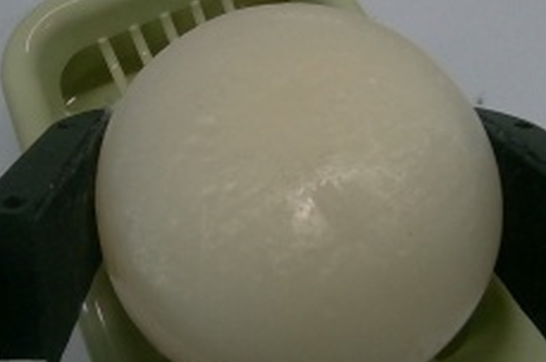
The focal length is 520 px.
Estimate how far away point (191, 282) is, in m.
0.07
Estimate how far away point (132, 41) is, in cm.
13.7
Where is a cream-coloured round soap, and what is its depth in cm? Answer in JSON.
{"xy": [299, 191], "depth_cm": 7.0}
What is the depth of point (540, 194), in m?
0.08
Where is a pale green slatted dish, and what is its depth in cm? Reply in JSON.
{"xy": [84, 41], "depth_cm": 13.1}
